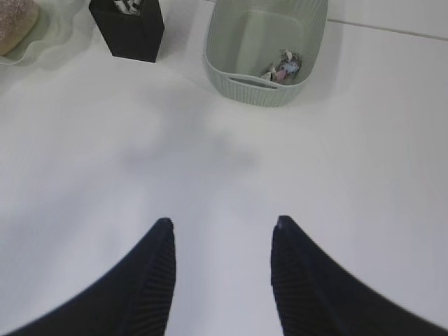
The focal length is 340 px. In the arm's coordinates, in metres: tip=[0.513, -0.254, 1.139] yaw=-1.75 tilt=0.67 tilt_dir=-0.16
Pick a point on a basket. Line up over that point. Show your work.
Basket: pixel (241, 84)
Where the gripper would land: (221, 235)
Offset right in the image ≈ 0.028 m
Offset up in the image ≈ 0.196 m
Image right, in the arm's axes = (cos(yaw), sin(yaw)) = (cos(-1.75), sin(-1.75)) = (-0.178, -0.984)
Image up, in the arm's axes = (-sin(yaw), cos(yaw)) = (0.984, -0.178)
Move = offset right × image right + offset up × image up = 0.028 × (-0.178, -0.984) + 0.196 × (0.984, -0.178) = (0.188, -0.062) m
New position = tip + move = (0.513, -0.254) + (0.188, -0.062) = (0.701, -0.316) m
Distance to move = √(0.188² + (-0.062)²) = 0.198 m
Lined up before the move (within 0.02 m)? 0.198 ≥ 0.02, so no
